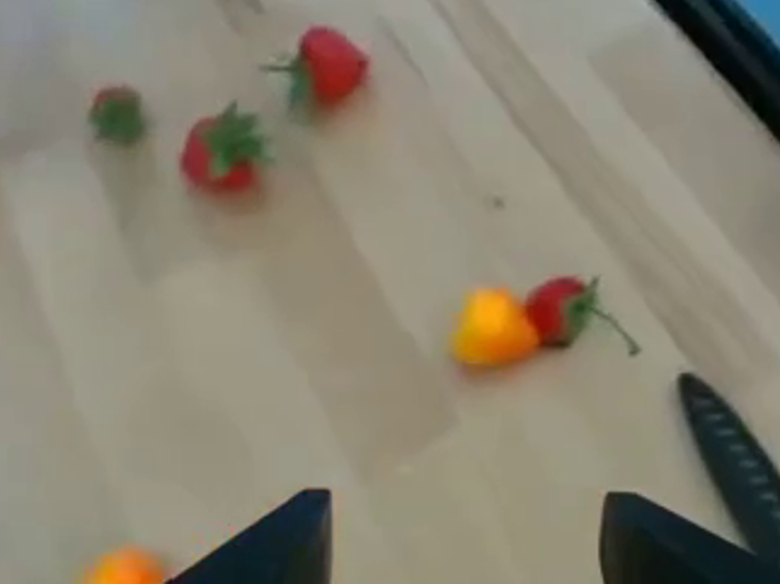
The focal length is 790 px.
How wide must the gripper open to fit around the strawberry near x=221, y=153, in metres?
0.036
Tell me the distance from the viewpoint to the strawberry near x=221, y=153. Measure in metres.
0.350
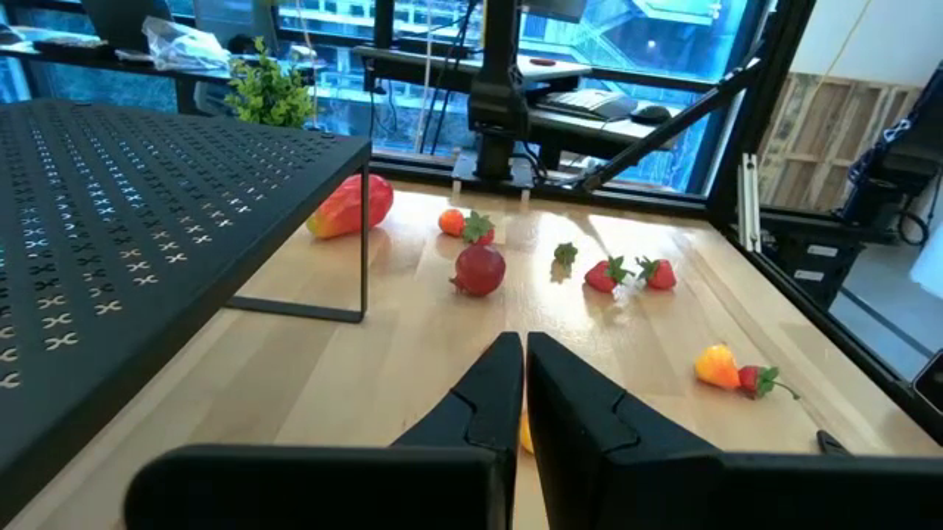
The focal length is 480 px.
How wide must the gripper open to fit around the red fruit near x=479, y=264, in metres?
0.046
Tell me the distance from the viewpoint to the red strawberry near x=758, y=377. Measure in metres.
0.372
